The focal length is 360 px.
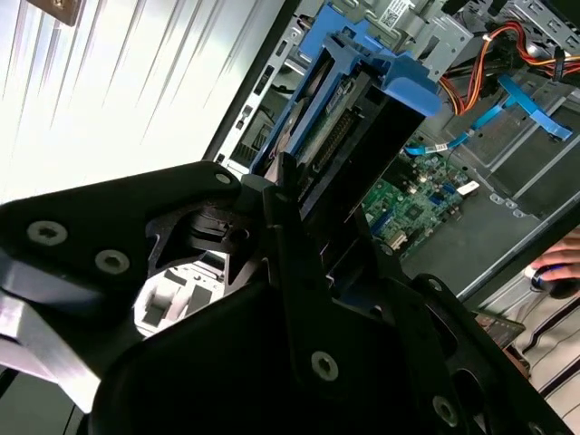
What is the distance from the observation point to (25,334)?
0.224ft

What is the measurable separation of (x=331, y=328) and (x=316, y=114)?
105 mm

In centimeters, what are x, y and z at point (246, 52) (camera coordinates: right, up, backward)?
(-3.4, 13.2, -28.9)

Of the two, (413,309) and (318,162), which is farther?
(318,162)

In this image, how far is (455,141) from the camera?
427 millimetres

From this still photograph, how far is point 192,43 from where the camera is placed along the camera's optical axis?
44.0cm

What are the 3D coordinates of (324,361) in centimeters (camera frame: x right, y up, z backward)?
(0.7, -2.8, -6.9)

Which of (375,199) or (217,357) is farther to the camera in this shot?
(375,199)

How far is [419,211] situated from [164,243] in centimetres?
49.7

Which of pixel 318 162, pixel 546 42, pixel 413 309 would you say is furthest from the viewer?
pixel 546 42

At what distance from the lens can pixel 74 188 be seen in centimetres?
8.0

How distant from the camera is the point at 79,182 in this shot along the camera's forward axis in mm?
546

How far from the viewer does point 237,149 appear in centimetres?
35.3

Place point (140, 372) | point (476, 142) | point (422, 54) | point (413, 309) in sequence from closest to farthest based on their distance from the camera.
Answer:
point (140, 372), point (413, 309), point (422, 54), point (476, 142)

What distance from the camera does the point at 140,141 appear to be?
0.509 metres

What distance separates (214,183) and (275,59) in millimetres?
221

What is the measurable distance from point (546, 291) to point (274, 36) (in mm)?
601

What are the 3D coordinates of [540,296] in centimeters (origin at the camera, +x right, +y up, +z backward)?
(47.2, -15.2, -66.5)

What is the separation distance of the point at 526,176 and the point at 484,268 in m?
0.113

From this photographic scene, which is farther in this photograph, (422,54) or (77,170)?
(77,170)

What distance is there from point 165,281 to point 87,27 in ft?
1.326

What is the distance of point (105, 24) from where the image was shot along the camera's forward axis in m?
0.430

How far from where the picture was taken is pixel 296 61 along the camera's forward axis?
0.964 feet
